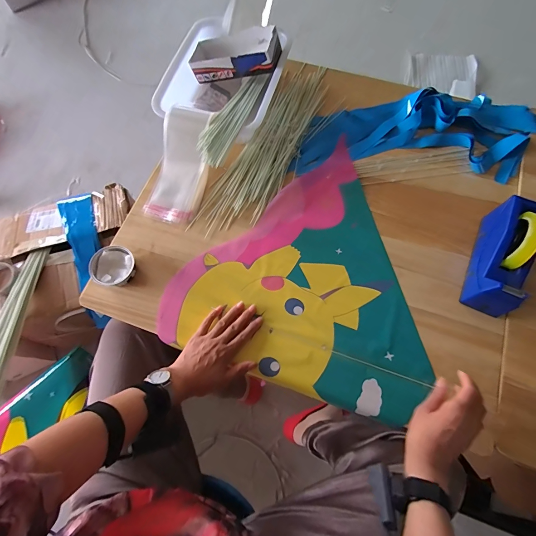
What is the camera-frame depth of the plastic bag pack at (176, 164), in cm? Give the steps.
Edges: (194, 108), (168, 221)
Actual span parallel to the image plane ≈ 24.7 cm
Span in the image = √((194 - 168)² + (221 - 108)²) = 116 px
Focal length ≈ 320 px
Depth = focal length · actual span / span in the image = 320 · 24.7 / 116 = 68.1 cm
